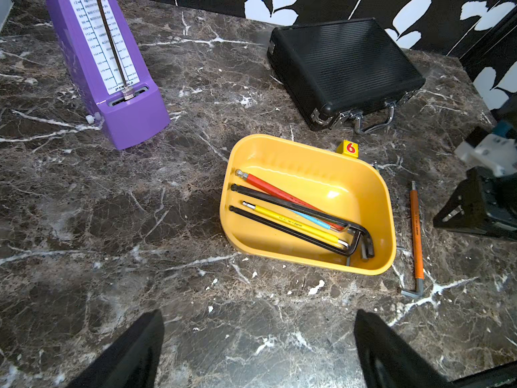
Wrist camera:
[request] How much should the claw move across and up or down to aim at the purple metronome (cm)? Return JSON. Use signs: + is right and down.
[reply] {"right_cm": -18, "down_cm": -9}
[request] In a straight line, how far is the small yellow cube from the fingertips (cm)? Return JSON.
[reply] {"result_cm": 36}
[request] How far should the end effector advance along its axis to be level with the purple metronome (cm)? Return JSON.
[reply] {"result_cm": 24}
